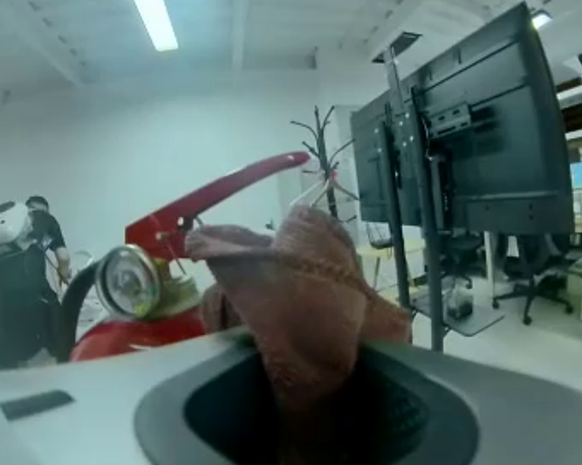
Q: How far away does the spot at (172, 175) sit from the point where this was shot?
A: The spot at (172, 175) lies at roughly 2.34 m from the camera.
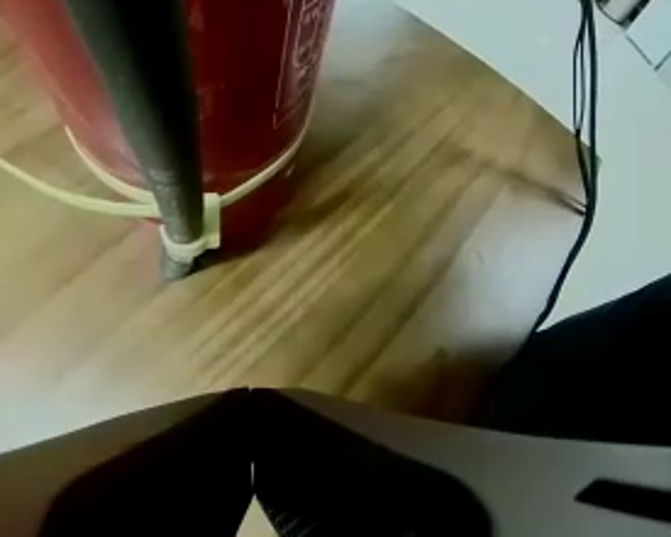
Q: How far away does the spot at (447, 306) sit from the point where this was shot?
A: The spot at (447, 306) lies at roughly 0.24 m from the camera.
